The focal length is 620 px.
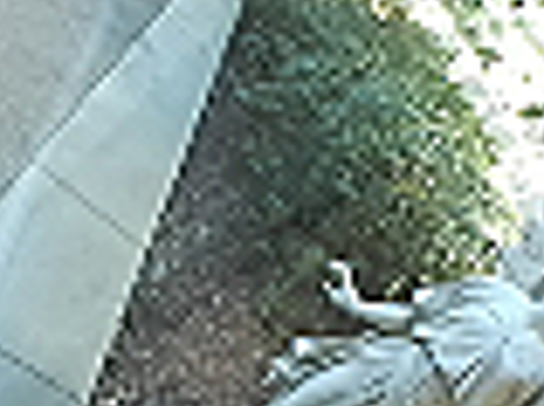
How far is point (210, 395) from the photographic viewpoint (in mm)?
1919

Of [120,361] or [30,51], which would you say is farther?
[30,51]

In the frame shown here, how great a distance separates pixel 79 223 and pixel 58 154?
0.743 feet

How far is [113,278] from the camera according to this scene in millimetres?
1916

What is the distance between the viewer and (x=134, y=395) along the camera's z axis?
173.4 cm

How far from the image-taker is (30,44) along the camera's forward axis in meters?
2.087

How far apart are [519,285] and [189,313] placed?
1.150m

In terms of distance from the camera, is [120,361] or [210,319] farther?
[210,319]

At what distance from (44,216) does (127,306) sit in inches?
13.95

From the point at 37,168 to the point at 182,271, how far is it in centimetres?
56.4

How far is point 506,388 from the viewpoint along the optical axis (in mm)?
1027

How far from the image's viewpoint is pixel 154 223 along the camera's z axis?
218.8 centimetres

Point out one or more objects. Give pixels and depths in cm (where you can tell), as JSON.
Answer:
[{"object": "bush", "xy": [354, 127]}, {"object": "pale winged statue", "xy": [389, 402], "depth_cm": 108.6}]

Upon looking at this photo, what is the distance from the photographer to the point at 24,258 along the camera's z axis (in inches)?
66.11

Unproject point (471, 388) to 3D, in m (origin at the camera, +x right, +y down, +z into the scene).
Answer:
(0.348, 0.325, 1.044)

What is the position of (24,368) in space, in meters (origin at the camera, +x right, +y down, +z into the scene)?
(-0.592, 0.400, 1.540)

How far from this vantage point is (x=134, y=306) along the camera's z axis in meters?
1.928
